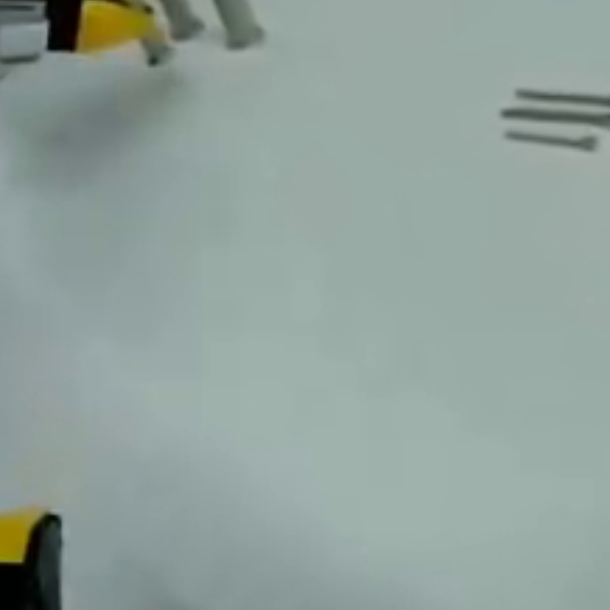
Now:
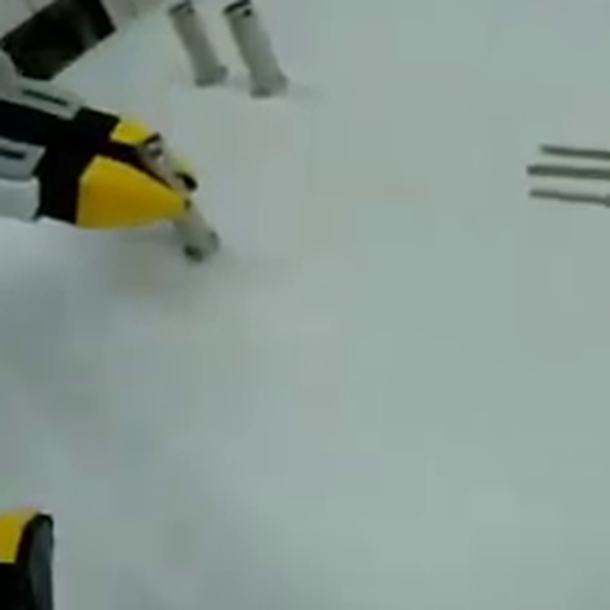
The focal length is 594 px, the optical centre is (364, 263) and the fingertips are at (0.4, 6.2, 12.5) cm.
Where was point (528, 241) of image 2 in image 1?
[502, 189]
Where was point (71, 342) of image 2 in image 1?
[48, 292]
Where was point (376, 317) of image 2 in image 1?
[351, 262]
